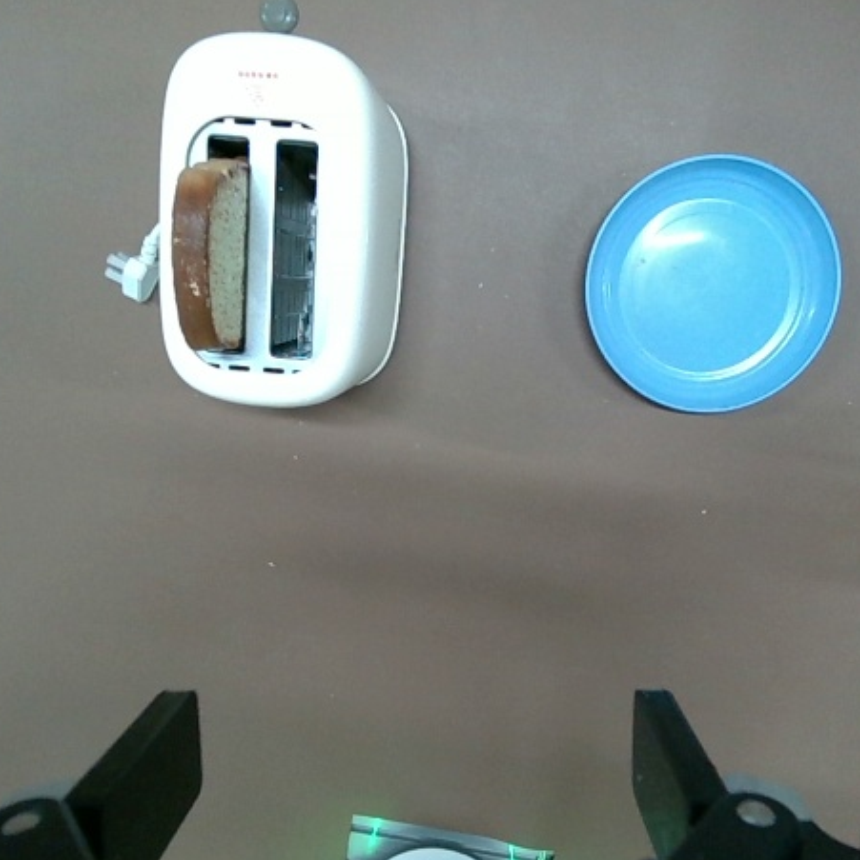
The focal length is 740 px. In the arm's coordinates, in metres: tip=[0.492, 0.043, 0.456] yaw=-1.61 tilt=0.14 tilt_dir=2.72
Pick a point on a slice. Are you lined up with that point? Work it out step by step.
Slice: pixel (212, 189)
Where the gripper would land: (481, 383)
Gap right in the picture ≈ -0.134 m
Gap up in the picture ≈ 0.138 m
Picture right, in the arm's axes = (cos(yaw), sin(yaw)) = (cos(-1.61), sin(-1.61)) = (-0.039, -0.999)
Picture up, in the arm's axes = (-sin(yaw), cos(yaw)) = (0.999, -0.039)
Move = gap right × picture right + gap up × picture up = -0.134 × (-0.039, -0.999) + 0.138 × (0.999, -0.039) = (0.143, 0.128) m
New position = tip + move = (0.492, 0.043) + (0.143, 0.128) = (0.635, 0.171) m
Length of the move = √(0.143² + 0.128²) = 0.192 m
Lined up (within 0.02 m)? 0.192 ≥ 0.02, so no
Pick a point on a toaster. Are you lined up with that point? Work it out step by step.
Toaster: pixel (271, 100)
Where the gripper would land: (481, 383)
Gap right in the picture ≈ -0.116 m
Gap up in the picture ≈ 0.193 m
Picture right, in the arm's axes = (cos(yaw), sin(yaw)) = (cos(-1.61), sin(-1.61)) = (-0.039, -0.999)
Picture up, in the arm's axes = (-sin(yaw), cos(yaw)) = (0.999, -0.039)
Move = gap right × picture right + gap up × picture up = -0.116 × (-0.039, -0.999) + 0.193 × (0.999, -0.039) = (0.197, 0.108) m
New position = tip + move = (0.492, 0.043) + (0.197, 0.108) = (0.689, 0.151) m
Length of the move = √(0.197² + 0.108²) = 0.225 m
Lined up (within 0.02 m)? 0.225 ≥ 0.02, so no
